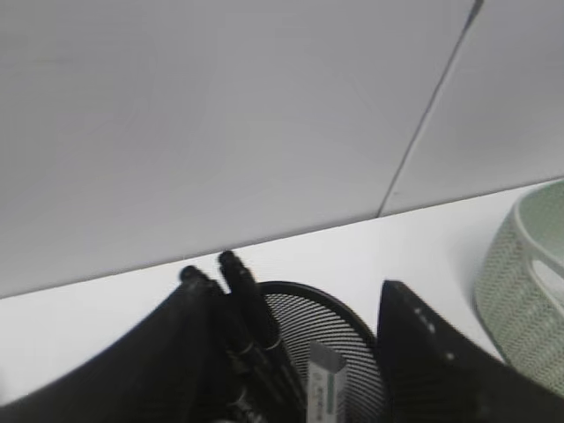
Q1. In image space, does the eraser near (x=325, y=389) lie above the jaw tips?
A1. no

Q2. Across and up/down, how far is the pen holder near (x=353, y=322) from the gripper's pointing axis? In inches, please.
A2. right 1.1 inches; down 1.7 inches

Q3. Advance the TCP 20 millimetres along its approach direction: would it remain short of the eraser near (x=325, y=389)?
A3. yes

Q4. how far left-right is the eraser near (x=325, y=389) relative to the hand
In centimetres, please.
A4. right 1.4 centimetres

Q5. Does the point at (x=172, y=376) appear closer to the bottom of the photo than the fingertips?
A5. yes

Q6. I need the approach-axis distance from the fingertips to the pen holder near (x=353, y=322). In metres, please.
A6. 0.057 metres

